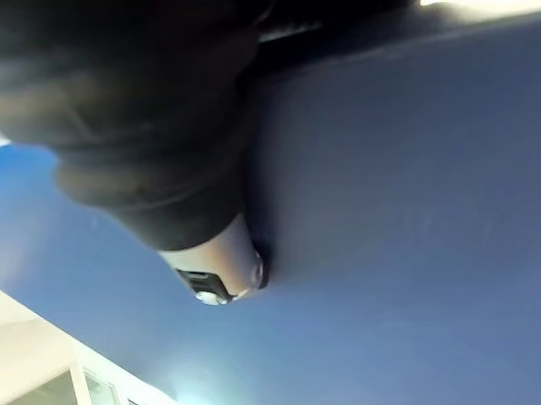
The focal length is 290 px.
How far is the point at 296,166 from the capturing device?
0.250 feet

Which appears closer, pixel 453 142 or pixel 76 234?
pixel 453 142

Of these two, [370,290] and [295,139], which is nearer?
[295,139]

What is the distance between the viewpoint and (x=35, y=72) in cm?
4.7

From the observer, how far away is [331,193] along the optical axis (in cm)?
7.8

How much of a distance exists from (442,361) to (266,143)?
0.348 ft

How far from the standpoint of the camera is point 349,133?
69mm

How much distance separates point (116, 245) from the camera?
4.38 inches

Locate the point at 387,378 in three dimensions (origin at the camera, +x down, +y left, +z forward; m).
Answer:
(0.075, -0.050, 0.121)

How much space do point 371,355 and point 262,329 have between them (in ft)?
0.147

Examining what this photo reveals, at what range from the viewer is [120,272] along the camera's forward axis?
122 mm

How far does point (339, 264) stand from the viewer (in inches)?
3.61

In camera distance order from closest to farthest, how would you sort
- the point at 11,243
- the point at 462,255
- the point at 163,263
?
the point at 462,255, the point at 163,263, the point at 11,243

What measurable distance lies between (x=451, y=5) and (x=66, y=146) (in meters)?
0.085

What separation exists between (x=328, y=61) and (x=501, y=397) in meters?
0.148

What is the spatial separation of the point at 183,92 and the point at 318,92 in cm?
3.0

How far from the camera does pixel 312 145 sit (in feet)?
0.237

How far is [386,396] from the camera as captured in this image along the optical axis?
0.131m

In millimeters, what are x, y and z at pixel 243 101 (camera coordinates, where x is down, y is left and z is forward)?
(-23, 6, 66)

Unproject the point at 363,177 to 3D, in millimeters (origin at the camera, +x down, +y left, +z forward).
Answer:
(-6, -23, 74)

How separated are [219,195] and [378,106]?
4.3 cm

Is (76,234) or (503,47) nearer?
(503,47)

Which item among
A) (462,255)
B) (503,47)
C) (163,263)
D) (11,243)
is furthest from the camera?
(11,243)
